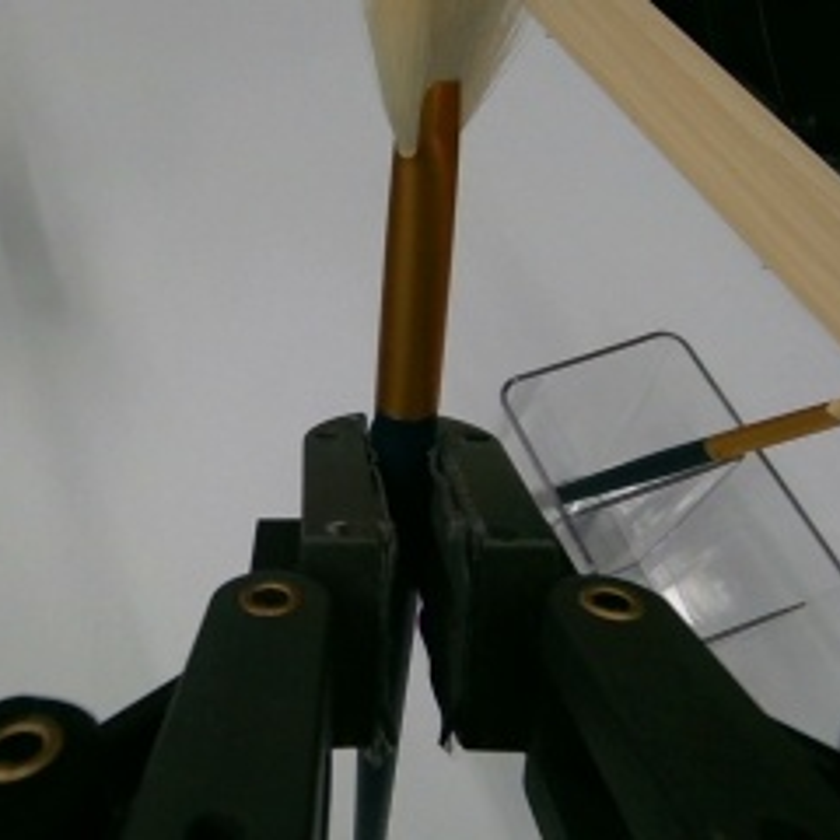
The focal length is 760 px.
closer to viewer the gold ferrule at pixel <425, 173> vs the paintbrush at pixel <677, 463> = gold ferrule
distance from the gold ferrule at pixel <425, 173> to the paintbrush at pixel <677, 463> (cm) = 17.3
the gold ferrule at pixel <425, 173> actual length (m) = 0.038
